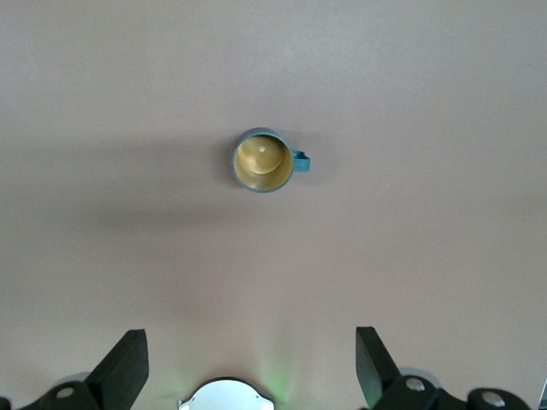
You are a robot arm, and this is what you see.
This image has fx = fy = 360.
What's the z-distance of the surface at (96, 125) from the camera (m)?
0.527 m
Would you say the surface at (268, 167) or the surface at (324, 296) is farther from the camera?
the surface at (324, 296)
Please give distance of the surface at (217, 68) from the surface at (324, 296). Report lengths in m.
0.425 m
Distance, the surface at (267, 145) to the surface at (330, 253) (m)?
0.217 m
Distance of the surface at (330, 253) from camera < 0.3 m? Write 1 for yes and 0 for no.
0
What's the depth to the surface at (217, 68) (m)?
0.510 m
